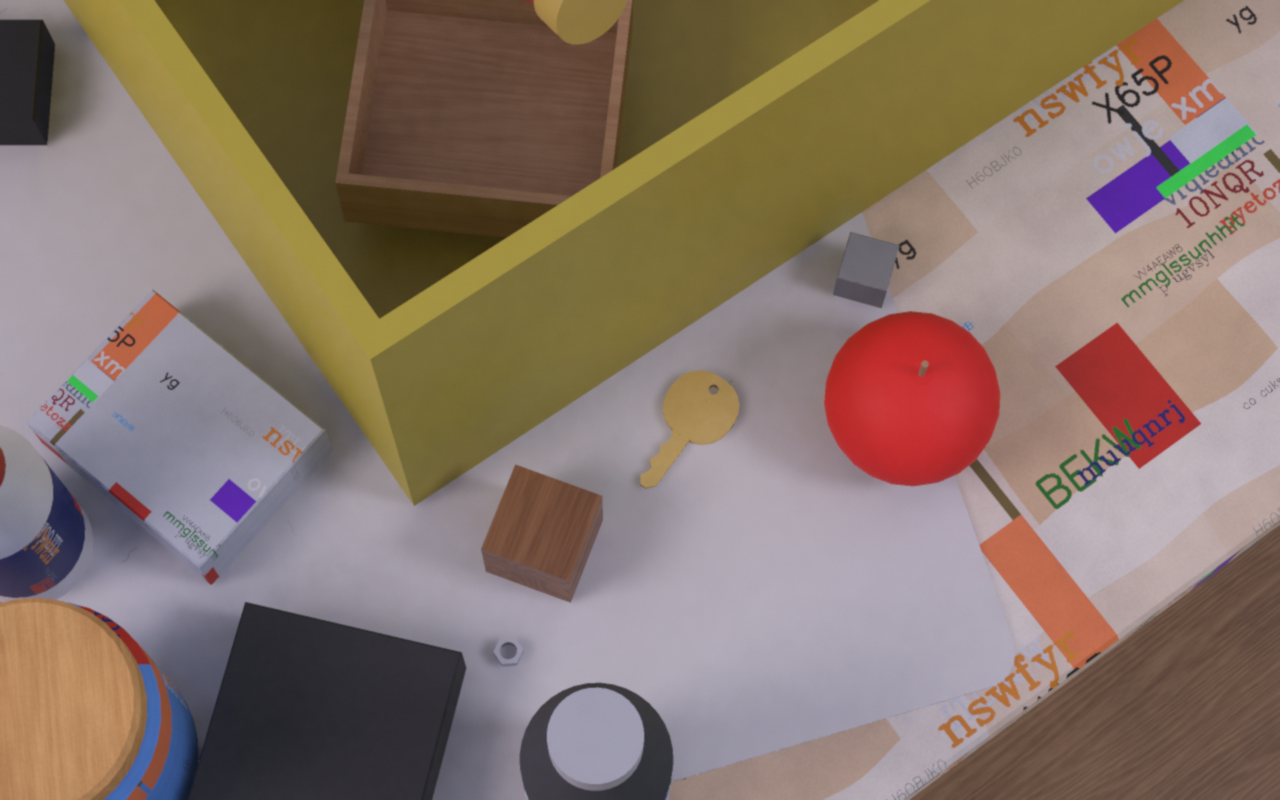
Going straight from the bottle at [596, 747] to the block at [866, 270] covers 256 mm.
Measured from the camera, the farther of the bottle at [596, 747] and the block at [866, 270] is the block.
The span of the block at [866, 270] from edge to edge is 19 mm.
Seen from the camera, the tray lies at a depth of 924 mm.
